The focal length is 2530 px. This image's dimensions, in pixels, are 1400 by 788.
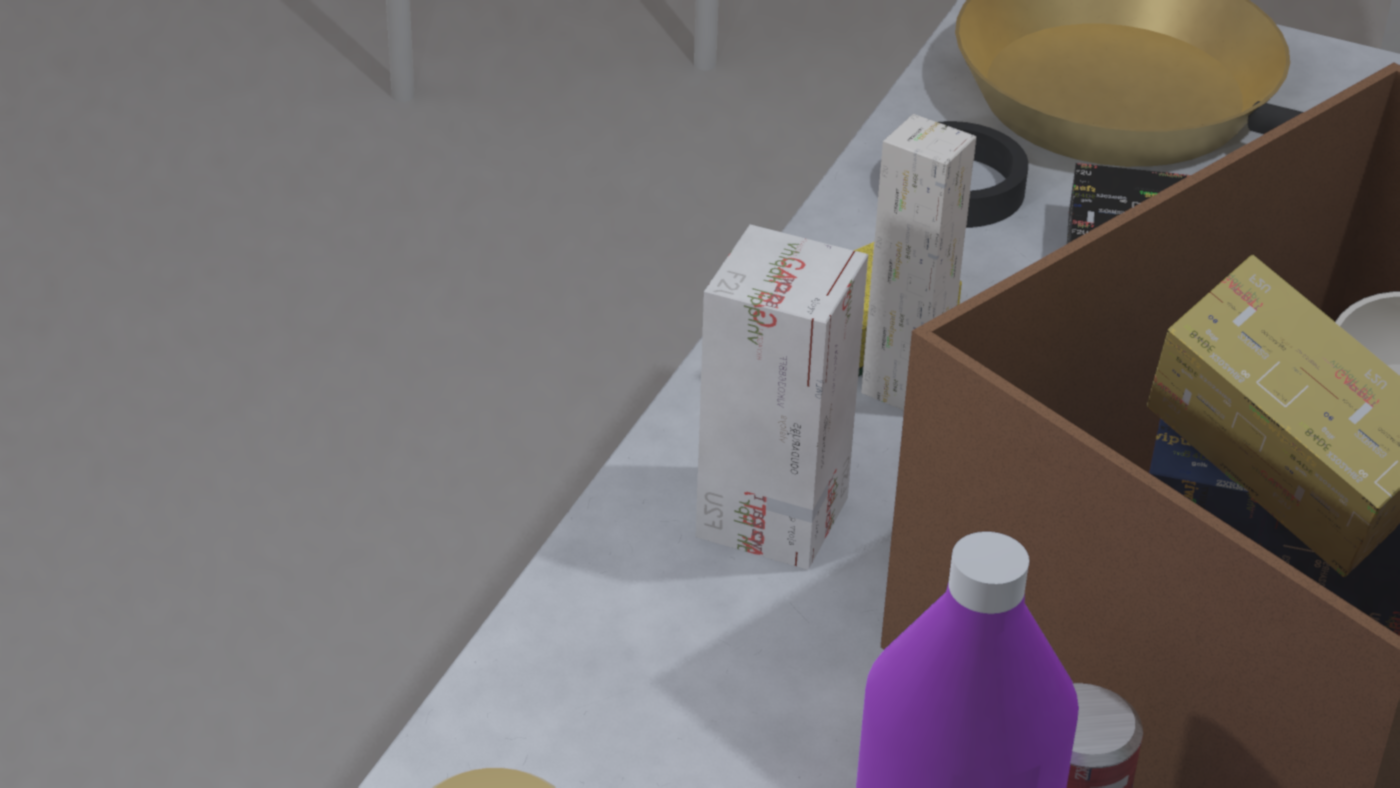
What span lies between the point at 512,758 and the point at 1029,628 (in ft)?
1.316

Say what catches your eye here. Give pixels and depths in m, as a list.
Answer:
- pan [1126, 74]: 1.862 m

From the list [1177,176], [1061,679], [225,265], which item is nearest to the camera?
[1061,679]

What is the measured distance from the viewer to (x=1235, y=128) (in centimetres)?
177.1

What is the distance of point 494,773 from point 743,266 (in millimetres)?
305

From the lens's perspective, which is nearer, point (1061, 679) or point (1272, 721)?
point (1061, 679)

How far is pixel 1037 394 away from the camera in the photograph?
136.1cm

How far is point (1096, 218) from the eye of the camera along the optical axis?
1.651m

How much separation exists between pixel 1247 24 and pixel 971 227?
1.025 ft

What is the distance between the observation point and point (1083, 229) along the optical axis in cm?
164.1

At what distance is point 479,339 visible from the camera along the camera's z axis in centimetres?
271.9

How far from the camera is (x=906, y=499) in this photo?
4.326 ft

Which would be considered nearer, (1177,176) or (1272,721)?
(1272,721)

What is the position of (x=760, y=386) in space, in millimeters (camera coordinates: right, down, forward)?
(33, -4, 1373)

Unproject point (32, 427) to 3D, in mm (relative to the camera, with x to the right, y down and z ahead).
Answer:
(-682, 34, 2585)

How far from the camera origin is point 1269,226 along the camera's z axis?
1449 millimetres

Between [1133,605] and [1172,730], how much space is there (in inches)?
2.68

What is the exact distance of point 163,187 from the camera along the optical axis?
2927 millimetres
